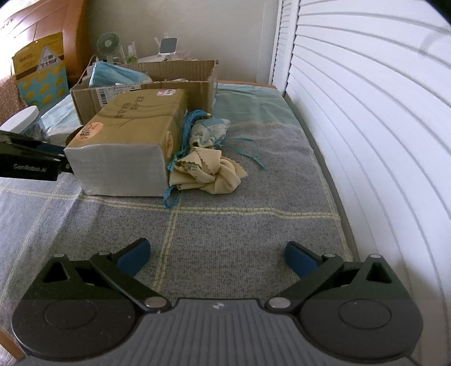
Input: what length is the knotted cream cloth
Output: around 2.6 in
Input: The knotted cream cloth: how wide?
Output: around 1.5 in
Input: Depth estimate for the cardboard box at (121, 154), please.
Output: around 6.0 in
